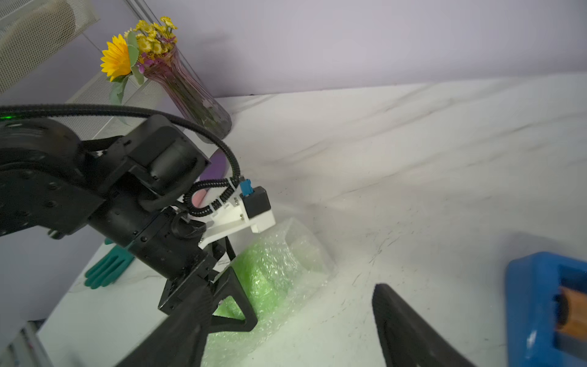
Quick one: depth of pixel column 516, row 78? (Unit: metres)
0.348 metres

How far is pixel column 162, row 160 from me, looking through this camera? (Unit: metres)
0.184 metres

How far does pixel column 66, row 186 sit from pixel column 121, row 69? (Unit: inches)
13.3 inches

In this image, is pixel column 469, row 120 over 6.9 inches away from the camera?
yes

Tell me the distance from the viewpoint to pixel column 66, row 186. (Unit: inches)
6.3 inches

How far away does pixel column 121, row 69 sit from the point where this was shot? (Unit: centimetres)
38.8 centimetres

